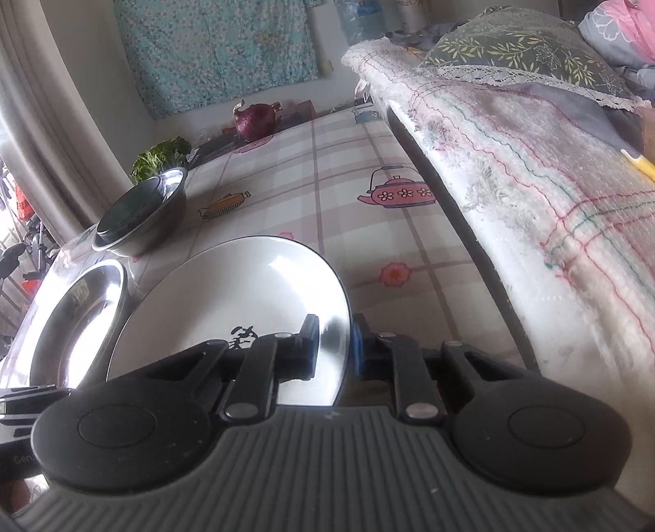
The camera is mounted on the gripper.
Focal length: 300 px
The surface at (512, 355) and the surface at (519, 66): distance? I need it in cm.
About 32.8 cm
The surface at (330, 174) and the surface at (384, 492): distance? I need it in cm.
About 31.2 cm
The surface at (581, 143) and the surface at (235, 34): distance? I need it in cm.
About 205.4 cm
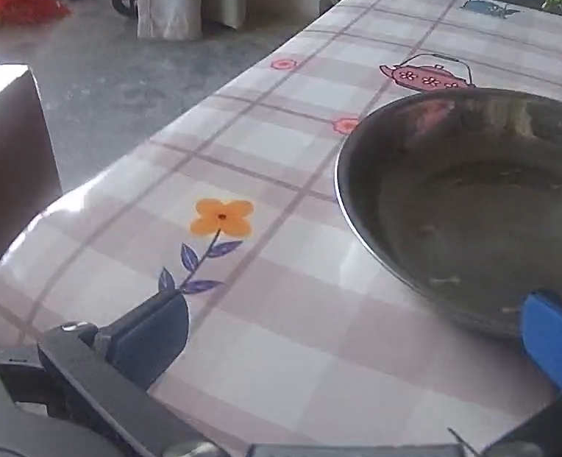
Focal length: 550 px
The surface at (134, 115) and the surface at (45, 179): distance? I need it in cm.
About 67.5 cm
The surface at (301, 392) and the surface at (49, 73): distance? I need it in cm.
About 157.1 cm
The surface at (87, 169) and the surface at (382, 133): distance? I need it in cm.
About 99.3 cm
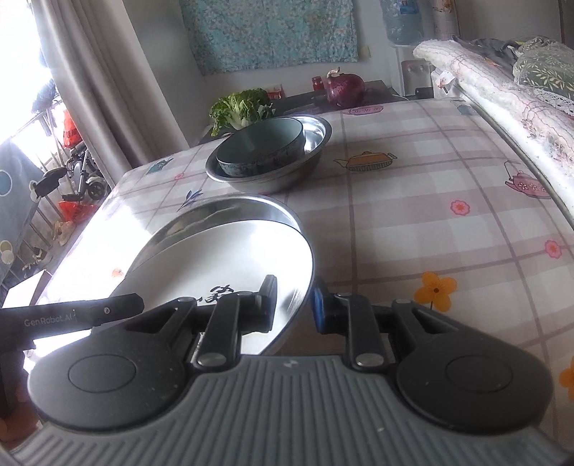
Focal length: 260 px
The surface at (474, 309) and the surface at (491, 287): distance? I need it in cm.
About 2.5 cm
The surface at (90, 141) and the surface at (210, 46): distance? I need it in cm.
About 114.6 cm
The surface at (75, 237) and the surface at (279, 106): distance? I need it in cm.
About 188.9 cm
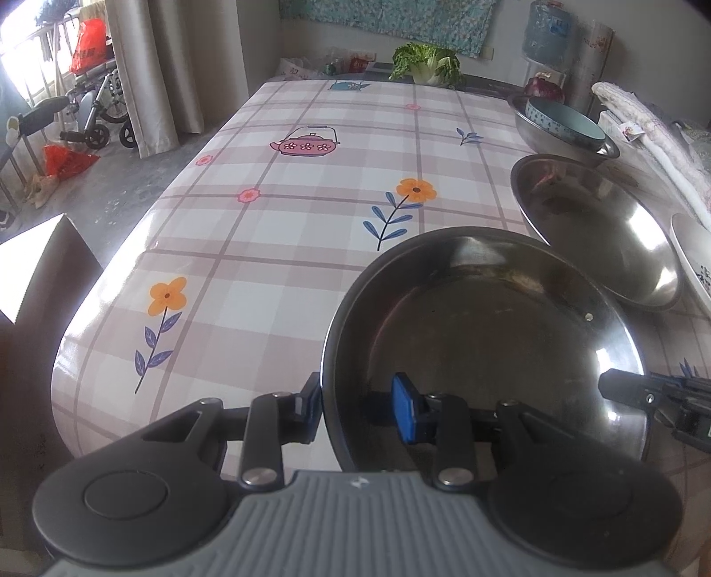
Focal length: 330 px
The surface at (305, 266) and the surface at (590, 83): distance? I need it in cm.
About 225.9 cm
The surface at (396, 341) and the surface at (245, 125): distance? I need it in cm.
About 36.4 cm
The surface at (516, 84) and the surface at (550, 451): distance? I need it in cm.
About 220.2 cm
